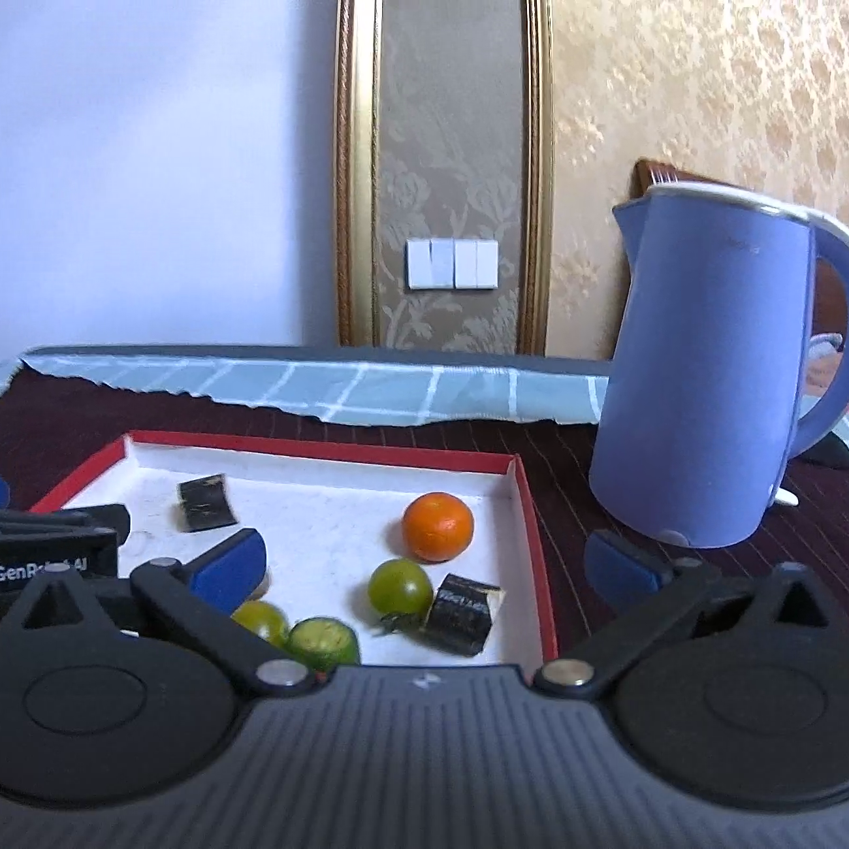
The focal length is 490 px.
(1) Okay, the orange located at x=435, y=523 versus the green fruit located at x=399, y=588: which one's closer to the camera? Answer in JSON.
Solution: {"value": "green fruit"}
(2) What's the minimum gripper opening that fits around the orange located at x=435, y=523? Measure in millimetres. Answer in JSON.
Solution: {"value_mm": 41}
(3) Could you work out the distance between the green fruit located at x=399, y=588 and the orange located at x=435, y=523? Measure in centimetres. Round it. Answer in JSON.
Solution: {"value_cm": 5}
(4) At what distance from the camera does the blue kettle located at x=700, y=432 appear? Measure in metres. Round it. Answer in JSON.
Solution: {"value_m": 0.27}
